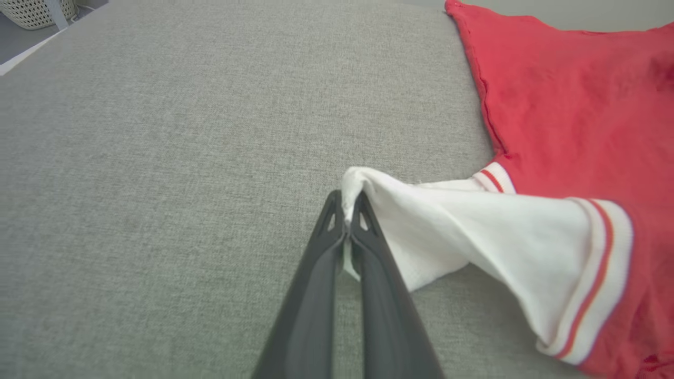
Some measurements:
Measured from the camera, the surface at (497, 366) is 0.109 m away.
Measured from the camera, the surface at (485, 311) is 0.119 m away.
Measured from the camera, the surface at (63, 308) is 0.106 m away.
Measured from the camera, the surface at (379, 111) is 0.182 m away.
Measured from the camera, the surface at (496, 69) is 0.216 m away.
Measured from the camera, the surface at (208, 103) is 0.176 m away.
